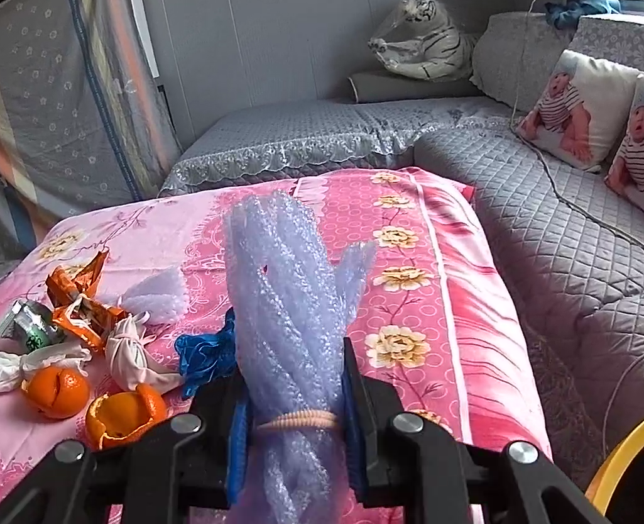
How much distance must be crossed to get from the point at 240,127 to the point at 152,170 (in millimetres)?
531

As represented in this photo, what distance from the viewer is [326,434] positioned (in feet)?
0.286

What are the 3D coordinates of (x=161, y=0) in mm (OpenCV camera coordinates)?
(-946, -1573, 1788)

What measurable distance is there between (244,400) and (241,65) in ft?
7.742

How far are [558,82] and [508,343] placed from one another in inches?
44.93

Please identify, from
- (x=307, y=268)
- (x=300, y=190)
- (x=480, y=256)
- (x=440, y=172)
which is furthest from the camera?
(x=440, y=172)

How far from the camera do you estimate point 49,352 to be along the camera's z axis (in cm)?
29.9

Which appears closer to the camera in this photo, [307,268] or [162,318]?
[307,268]

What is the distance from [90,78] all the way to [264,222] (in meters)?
2.060

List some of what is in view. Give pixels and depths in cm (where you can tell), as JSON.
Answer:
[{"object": "grey sofa", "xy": [579, 233], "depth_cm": 62.4}, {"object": "toy tiger", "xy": [423, 30], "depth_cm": 176.4}, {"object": "tied cloth wad", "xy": [130, 352], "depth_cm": 29.8}, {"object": "orange wrapper", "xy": [84, 307], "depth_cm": 34.2}, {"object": "purple foam net", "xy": [290, 319]}]

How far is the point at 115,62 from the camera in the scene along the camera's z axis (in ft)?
4.984

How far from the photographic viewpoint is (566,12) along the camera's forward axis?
109.7 cm

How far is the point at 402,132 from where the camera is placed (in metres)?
1.368

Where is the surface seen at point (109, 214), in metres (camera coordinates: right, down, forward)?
(-0.404, -0.090, 0.652)

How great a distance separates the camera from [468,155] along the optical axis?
3.364 feet

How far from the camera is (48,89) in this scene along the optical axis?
1.529 meters

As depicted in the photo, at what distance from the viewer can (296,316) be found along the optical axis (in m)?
0.093

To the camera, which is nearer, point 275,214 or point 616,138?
point 275,214
